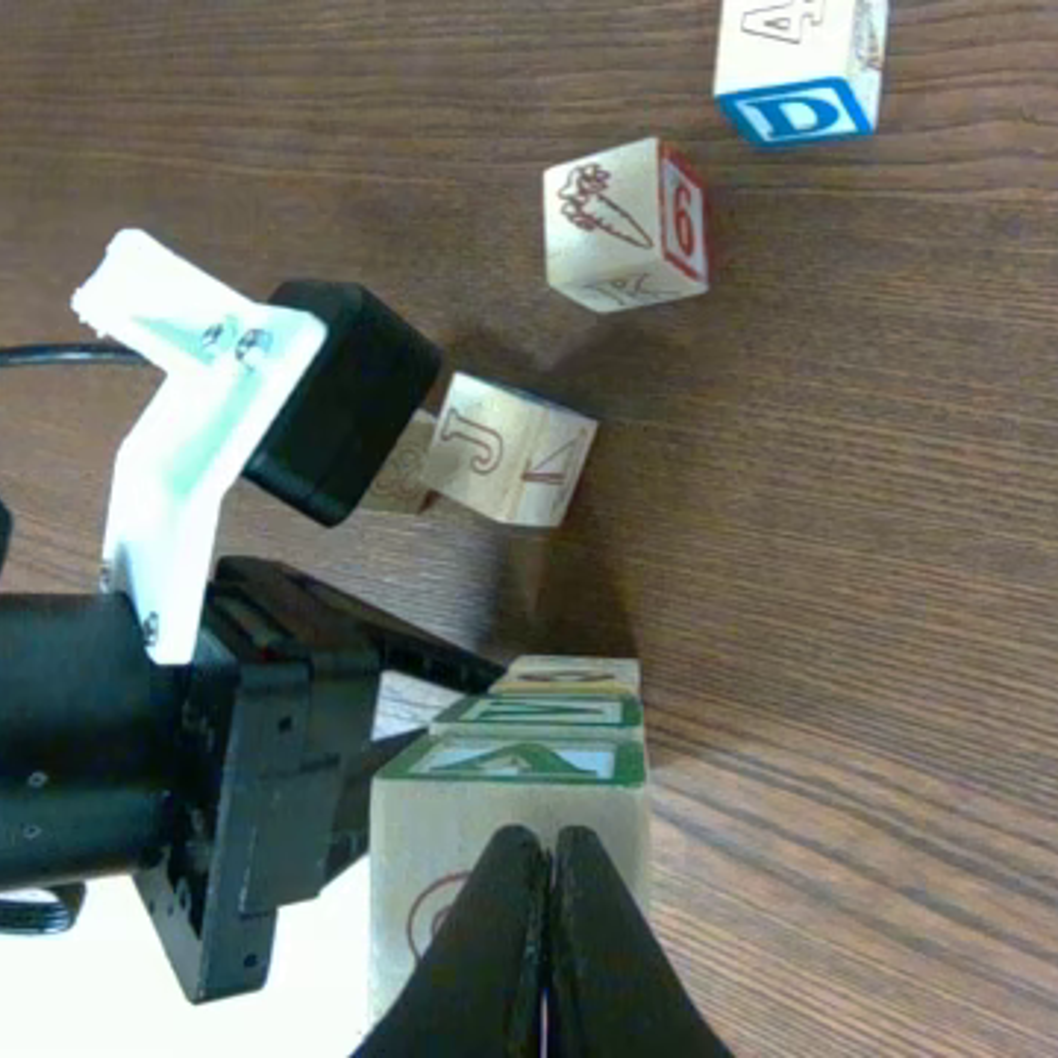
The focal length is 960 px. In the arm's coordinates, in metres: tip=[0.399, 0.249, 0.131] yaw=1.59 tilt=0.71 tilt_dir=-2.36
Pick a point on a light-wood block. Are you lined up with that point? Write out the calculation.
Light-wood block: pixel (506, 456)
Where the gripper would land, going straight down: (864, 717)
Offset right in the picture ≈ -0.078 m
Offset up in the picture ≈ 0.062 m
Picture right, in the arm's axes = (cos(yaw), sin(yaw)) = (cos(1.59), sin(1.59)) = (-0.019, 1.000)
Picture up, in the arm's axes = (-sin(yaw), cos(yaw)) = (-1.000, -0.019)
Move = offset right × picture right + offset up × picture up = -0.078 × (-0.019, 1.000) + 0.062 × (-1.000, -0.019) = (-0.061, -0.079) m
Goal = tip + move = (0.399, 0.249) + (-0.061, -0.079) = (0.338, 0.170) m
Distance to move = √((-0.061)² + (-0.079)²) = 0.100 m
Lined up (within 0.02 m)? 0.100 ≥ 0.02, so no
